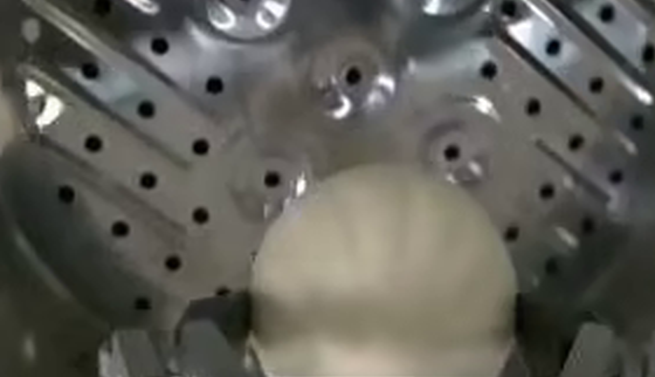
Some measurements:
Question: Under 60 centimetres from the camera, the spot at pixel (x=78, y=120)? Answer yes or no.
Answer: Yes.

Question: 10 centimetres — is the spot at pixel (x=260, y=36) closer than that to the camera? Answer yes or no.
Answer: No.

Question: Guess how far the spot at pixel (x=316, y=282) is from the lens. [centimetres] Roughly is fine.
Answer: 23 centimetres.

